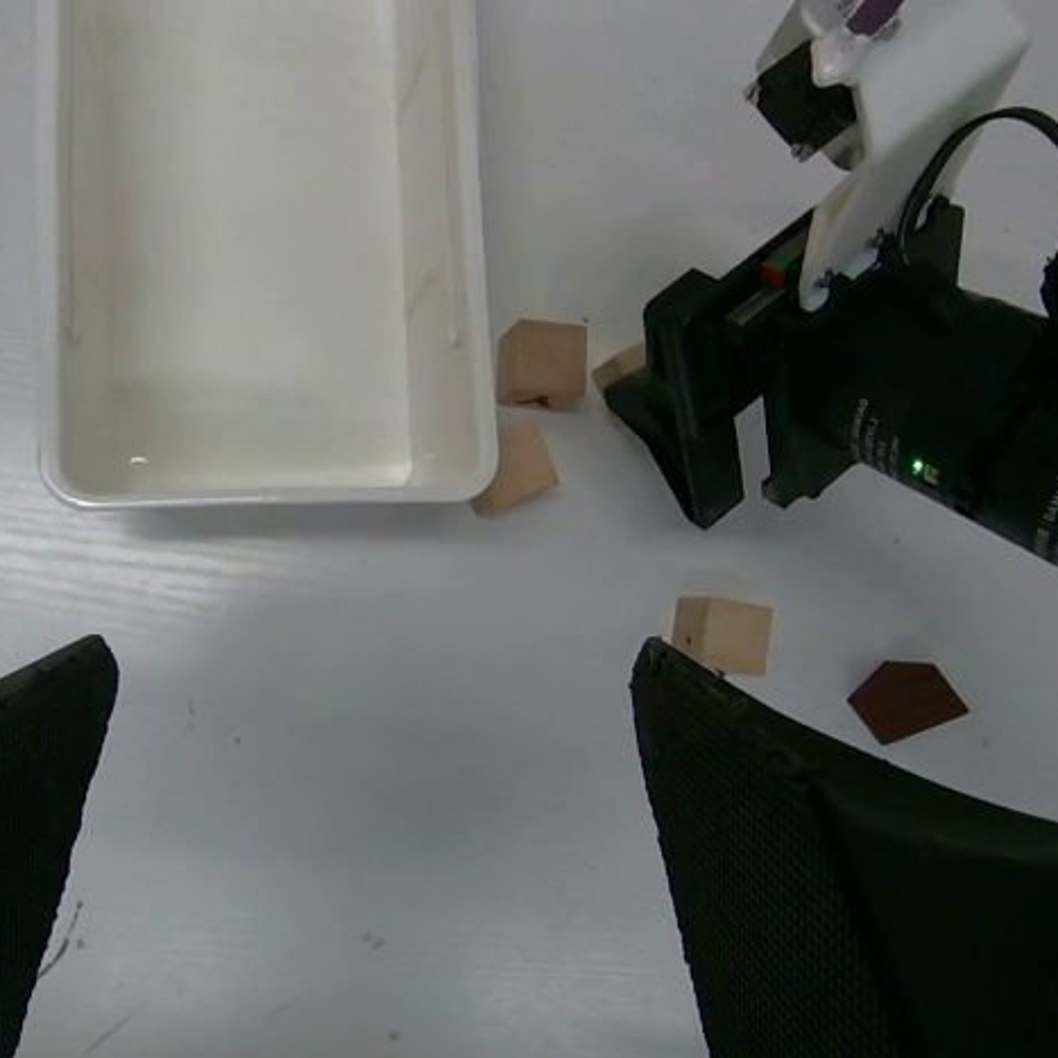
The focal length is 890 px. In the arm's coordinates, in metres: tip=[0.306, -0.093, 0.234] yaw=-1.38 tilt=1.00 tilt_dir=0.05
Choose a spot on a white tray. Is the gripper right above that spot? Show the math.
White tray: at (263, 311)
Going straight down, the gripper lands at: (274, 647)
Offset right in the image ≈ -0.008 m
Offset up in the image ≈ 0.139 m
Image right, in the arm's axes = (cos(yaw), sin(yaw)) = (cos(-1.38), sin(-1.38)) = (0.190, -0.982)
Image up, in the arm's axes = (-sin(yaw), cos(yaw)) = (0.982, 0.190)
Move = offset right × image right + offset up × image up = -0.008 × (0.190, -0.982) + 0.139 × (0.982, 0.190) = (0.135, 0.034) m
Goal = tip + move = (0.306, -0.093) + (0.135, 0.034) = (0.441, -0.059) m
Length of the move = √(0.135² + 0.034²) = 0.139 m
Lined up (within 0.02 m)? 0.139 ≥ 0.02, so no
